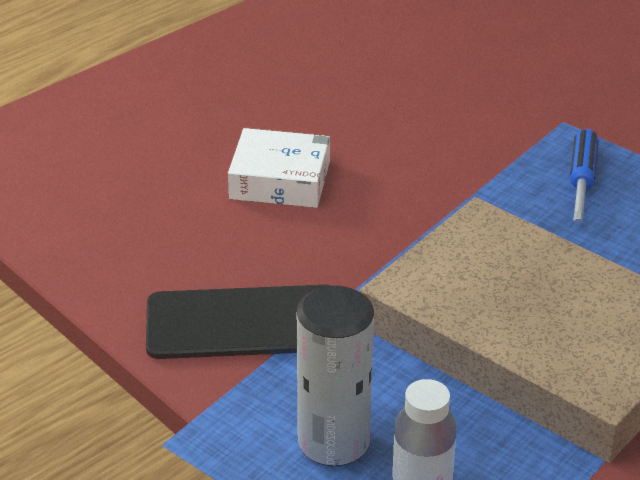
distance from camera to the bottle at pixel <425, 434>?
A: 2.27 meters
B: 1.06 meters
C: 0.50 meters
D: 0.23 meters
B: 1.06 meters
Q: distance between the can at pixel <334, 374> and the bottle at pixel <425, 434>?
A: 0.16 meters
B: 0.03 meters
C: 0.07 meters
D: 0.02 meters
C: 0.07 meters
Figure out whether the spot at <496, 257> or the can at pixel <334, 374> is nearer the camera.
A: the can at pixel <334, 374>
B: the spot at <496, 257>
A: the can at pixel <334, 374>
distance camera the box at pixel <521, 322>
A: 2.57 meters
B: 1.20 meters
B: 1.20 meters
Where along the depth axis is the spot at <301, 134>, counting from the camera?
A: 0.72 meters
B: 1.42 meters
B: 1.42 meters
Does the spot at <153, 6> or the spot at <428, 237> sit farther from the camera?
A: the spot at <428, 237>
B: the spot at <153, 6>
B: the spot at <153, 6>
